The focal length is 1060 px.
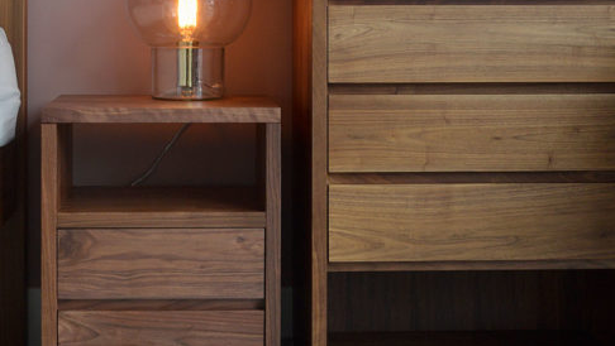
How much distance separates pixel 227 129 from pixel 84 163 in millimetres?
327

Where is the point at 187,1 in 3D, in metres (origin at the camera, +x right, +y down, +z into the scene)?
(-0.23, -0.34, 2.06)

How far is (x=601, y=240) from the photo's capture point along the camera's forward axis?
1.97 m

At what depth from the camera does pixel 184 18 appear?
6.78 feet

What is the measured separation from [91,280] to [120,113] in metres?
0.31

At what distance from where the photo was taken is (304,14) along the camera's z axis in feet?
6.75

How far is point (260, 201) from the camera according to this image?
6.54 feet

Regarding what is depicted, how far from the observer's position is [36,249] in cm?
230

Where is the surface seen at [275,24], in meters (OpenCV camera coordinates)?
(-0.07, -0.33, 2.33)

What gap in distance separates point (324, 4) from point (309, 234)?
43 centimetres

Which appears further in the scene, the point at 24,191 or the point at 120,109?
the point at 24,191

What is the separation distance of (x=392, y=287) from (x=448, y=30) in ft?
2.22

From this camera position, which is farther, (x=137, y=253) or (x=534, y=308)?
(x=534, y=308)

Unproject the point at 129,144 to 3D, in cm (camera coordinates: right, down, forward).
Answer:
(-39, -6, 232)

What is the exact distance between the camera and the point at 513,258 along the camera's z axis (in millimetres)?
1952

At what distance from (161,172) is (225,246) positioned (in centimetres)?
47

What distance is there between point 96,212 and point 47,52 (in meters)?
0.54

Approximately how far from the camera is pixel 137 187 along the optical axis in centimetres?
226

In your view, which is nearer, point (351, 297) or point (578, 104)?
point (578, 104)

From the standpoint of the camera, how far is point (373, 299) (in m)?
2.35

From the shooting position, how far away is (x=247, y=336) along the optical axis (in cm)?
193
